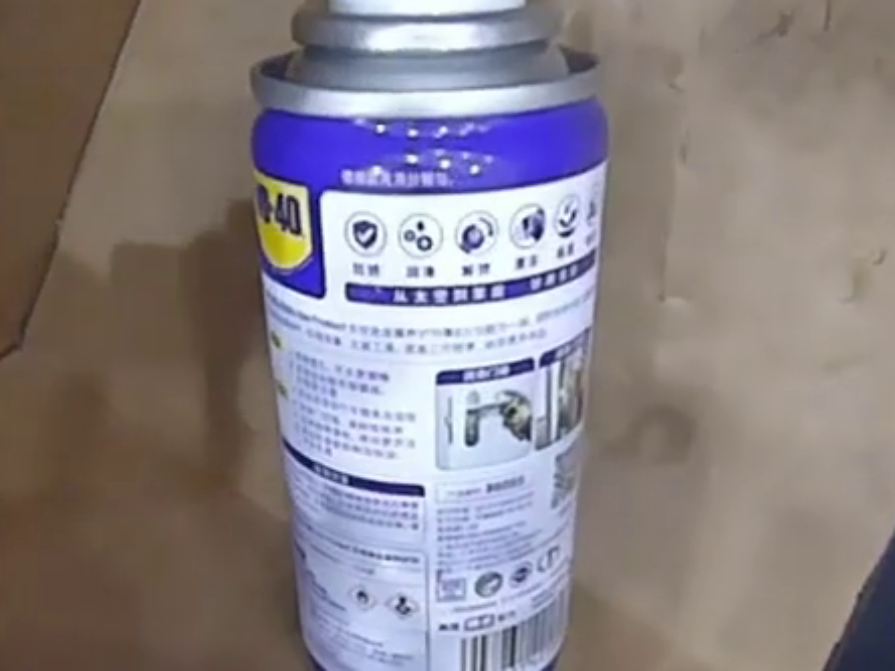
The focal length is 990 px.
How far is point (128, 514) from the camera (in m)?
0.171
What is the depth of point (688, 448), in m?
0.168
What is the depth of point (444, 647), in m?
0.138
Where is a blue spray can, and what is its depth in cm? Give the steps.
Position in the image: (432, 309)
Edges: (263, 285), (597, 285)
Span in the image = 597 - 263 = 334 px
Actual span ≈ 4.1 cm
Distance from the camera = focal length * actual span / span in the image = 990 * 4.1 / 334 = 12.2 cm
